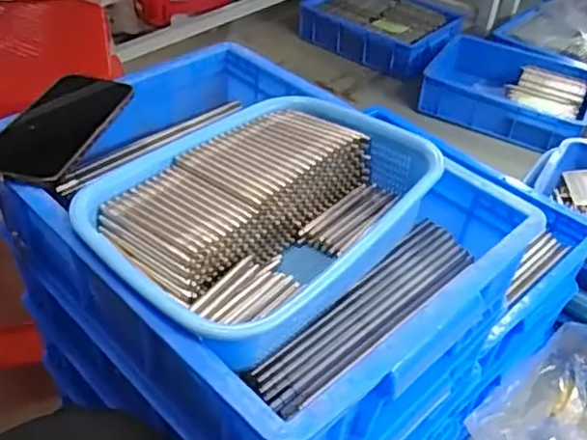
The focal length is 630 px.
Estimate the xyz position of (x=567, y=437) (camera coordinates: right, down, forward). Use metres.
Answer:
(0.388, 0.309, 0.891)

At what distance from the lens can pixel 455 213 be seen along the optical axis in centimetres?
56.1

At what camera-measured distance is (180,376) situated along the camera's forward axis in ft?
1.62

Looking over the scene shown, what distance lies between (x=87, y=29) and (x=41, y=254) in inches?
15.45

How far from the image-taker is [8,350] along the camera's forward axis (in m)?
0.83

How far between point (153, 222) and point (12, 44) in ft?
1.40

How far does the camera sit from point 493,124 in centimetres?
154.3

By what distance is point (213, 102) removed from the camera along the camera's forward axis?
71.2 cm

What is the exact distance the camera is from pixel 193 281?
468mm

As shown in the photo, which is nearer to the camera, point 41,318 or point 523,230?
point 523,230

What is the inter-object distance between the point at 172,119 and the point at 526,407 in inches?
24.55

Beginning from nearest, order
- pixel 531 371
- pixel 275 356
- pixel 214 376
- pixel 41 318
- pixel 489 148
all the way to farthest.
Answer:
pixel 214 376 < pixel 275 356 < pixel 41 318 < pixel 531 371 < pixel 489 148

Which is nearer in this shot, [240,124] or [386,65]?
[240,124]

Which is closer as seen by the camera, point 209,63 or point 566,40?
point 209,63

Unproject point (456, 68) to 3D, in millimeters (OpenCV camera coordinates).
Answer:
(448, -416, 1731)

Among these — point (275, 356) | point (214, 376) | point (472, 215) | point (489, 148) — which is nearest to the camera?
point (214, 376)

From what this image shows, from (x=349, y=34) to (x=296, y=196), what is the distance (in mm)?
1373

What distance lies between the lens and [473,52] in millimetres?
1720

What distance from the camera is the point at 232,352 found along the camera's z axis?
0.43 meters

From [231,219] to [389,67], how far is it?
1.36 meters

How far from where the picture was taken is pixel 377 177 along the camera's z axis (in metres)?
0.60

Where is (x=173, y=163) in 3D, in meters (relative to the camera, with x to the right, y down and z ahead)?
(-0.104, -0.049, 0.544)

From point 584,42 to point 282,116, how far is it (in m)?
1.42
